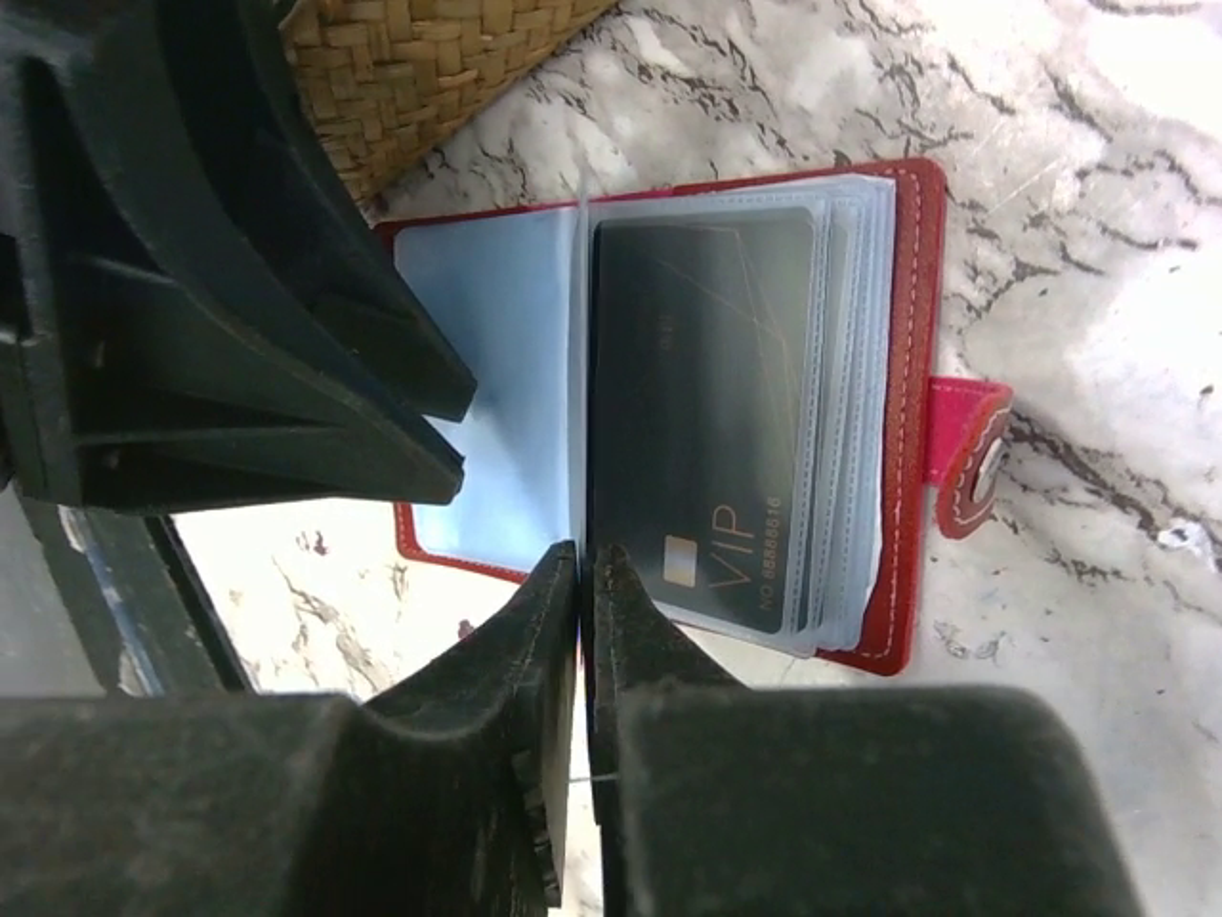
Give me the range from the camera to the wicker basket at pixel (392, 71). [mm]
It's 168 mm away.
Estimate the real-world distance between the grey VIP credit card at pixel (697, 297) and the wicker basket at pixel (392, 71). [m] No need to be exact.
About 0.09 m.
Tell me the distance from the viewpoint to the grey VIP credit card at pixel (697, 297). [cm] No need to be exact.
It's 16 cm away.
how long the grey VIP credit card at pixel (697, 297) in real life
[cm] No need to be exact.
Roughly 9 cm.
